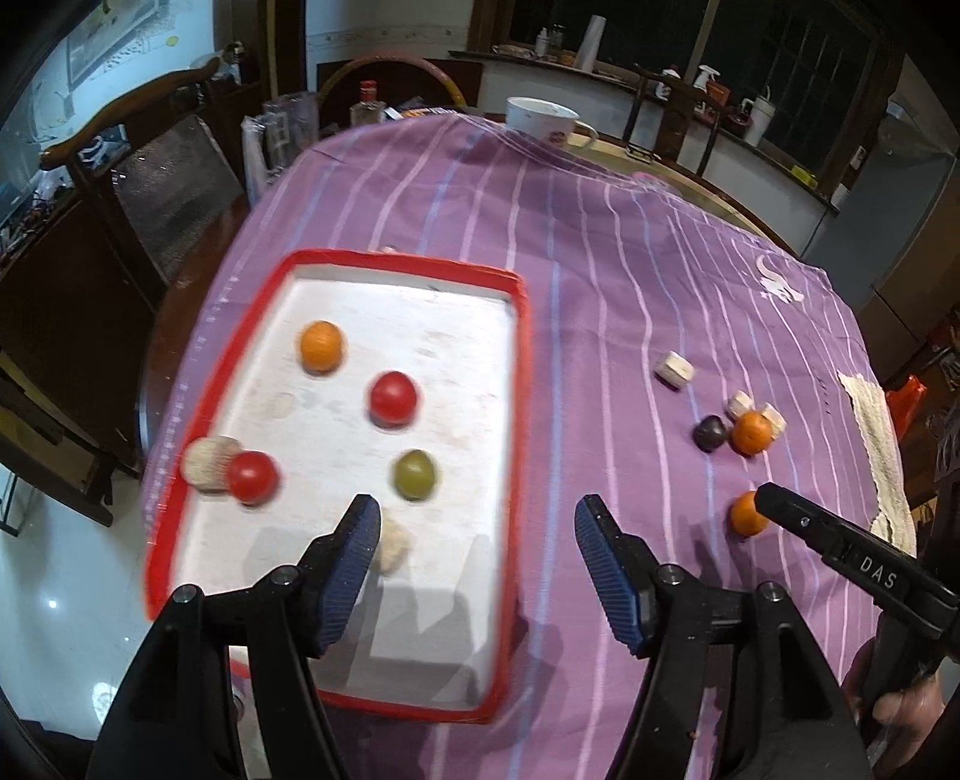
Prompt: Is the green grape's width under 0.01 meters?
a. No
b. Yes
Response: a.

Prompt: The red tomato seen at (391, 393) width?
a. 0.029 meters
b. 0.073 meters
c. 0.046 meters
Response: a.

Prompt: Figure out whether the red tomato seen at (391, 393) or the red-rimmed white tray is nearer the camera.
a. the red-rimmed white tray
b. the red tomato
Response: a.

